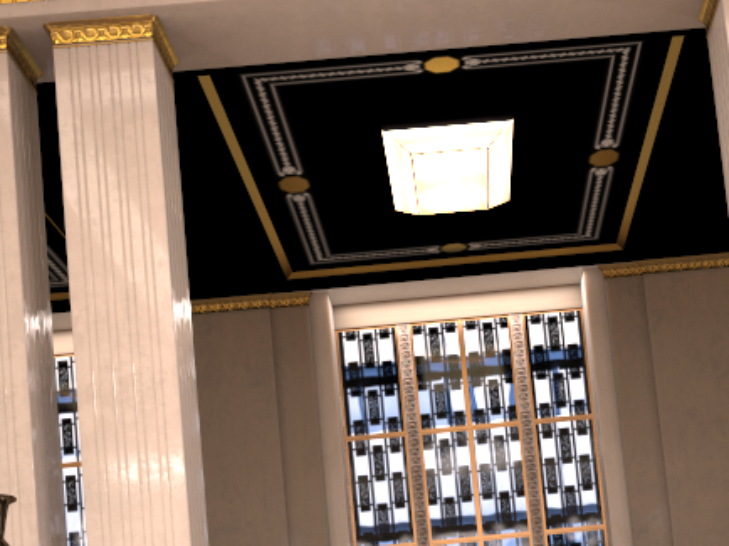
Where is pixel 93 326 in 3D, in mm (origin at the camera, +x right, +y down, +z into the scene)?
(-1859, 390, 10581)

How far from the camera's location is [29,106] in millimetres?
11622

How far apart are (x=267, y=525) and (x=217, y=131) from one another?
17.5ft

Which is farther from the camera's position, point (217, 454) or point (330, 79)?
point (217, 454)

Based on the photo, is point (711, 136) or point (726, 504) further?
point (726, 504)

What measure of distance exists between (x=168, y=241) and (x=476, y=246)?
6.70 meters

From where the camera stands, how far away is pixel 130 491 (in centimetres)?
1021

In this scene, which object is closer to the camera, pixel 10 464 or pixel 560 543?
pixel 10 464

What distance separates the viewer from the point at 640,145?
1444 cm

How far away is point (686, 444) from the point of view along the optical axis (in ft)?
54.8

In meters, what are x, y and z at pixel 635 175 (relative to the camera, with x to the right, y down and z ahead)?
(2.73, -0.98, 15.17)

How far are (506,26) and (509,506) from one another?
23.9 ft

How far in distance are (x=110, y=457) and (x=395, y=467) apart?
7.61m

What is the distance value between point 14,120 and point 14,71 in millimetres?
401

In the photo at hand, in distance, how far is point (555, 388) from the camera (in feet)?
58.0

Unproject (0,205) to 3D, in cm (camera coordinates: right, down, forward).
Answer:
(-251, -43, 1090)

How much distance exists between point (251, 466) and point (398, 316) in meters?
2.60

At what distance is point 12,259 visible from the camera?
10.8 m

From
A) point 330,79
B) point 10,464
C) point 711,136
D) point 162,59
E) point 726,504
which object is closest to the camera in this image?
point 10,464

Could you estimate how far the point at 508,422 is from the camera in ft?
57.7

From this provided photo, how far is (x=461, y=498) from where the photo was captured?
17.4 meters

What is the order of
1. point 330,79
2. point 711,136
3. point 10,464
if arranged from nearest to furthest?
point 10,464 → point 330,79 → point 711,136

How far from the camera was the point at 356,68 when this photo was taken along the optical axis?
12.5 m
